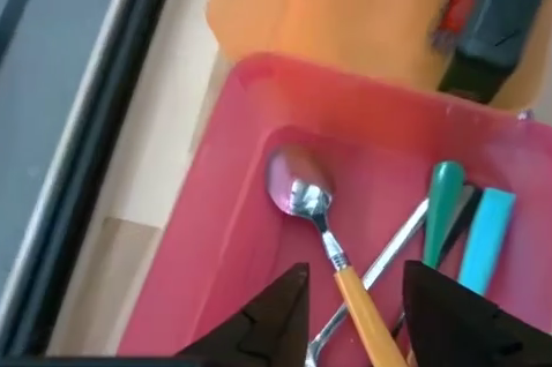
### From the camera's view, a person staring at the spoon at pixel (x=298, y=182) hears 'look at the green-handled utensil at pixel (x=447, y=180)'. Which way do they turn, left or right?
Right.

### A tight bounding box around the green-handled utensil at pixel (x=447, y=180) must grow to also include the spoon at pixel (x=298, y=182). Which side edge has to be pushed outward, the left or right one?
Left.

